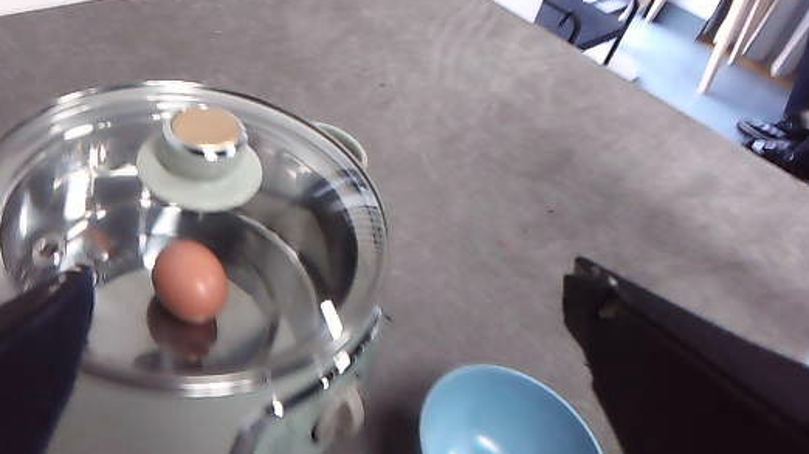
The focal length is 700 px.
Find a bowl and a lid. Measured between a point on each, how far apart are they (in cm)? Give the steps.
Bowl: at (504, 443), depth ≈ 46.3 cm
Lid: at (120, 172), depth ≈ 48.1 cm
Offset across the image ≈ 31.2 cm
Depth offset = 48.1 - 46.3 = 1.8 cm
Straight-line distance = √(offset across the image² + depth offset²) = √(31.2² + 1.8²) = 31.3 cm
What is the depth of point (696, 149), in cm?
86.6
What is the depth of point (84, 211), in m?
0.47
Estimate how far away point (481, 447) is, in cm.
46.3
